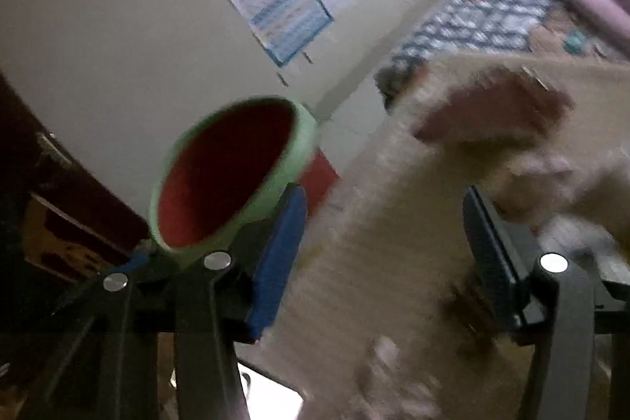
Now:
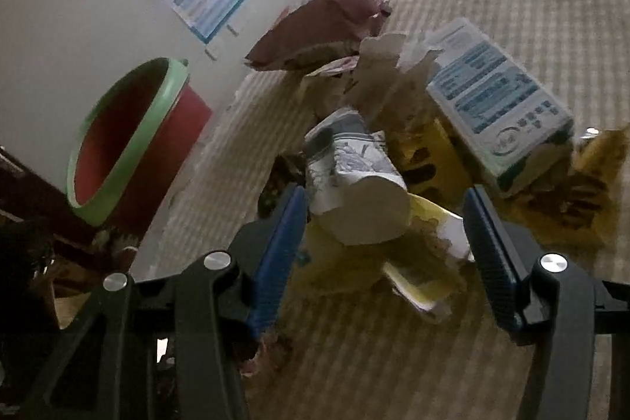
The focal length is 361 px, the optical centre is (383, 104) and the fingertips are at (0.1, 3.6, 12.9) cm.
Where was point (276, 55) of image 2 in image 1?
[448, 132]
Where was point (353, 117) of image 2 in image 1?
[606, 240]
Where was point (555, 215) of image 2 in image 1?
out of view
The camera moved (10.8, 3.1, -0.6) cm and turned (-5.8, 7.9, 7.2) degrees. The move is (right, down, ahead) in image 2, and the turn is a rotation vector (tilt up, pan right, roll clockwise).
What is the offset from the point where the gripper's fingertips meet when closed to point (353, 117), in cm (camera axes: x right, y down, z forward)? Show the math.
Match in image 1: (606, 240)
Lens distortion: too large to triangulate
Depth by eye ~ 16.9 cm
Right of the camera = (x - centre x) * depth / focal length = (353 - 383) * 16.9 / 361 = -1.4 cm
Down from the camera = (y - centre y) * depth / focal length = (117 - 104) * 16.9 / 361 = 0.6 cm
Offset = (right, down, depth) - fingertips = (-1.4, 0.6, 16.9) - (0.1, 3.6, 12.9) = (-1.5, -3.0, 4.0) cm
Between the fingers? no
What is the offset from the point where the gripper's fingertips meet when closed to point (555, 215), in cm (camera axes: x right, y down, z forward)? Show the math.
Match in image 1: out of view, so can't triangulate
Depth by eye ~ 14.9 cm
Right of the camera ~ 8.0 cm
Down from the camera ~ 5.2 cm
Offset = (right, down, depth) - fingertips = (8.0, 5.2, 14.9) - (0.1, 3.6, 12.9) = (7.9, 1.6, 2.0) cm
Between the fingers? no
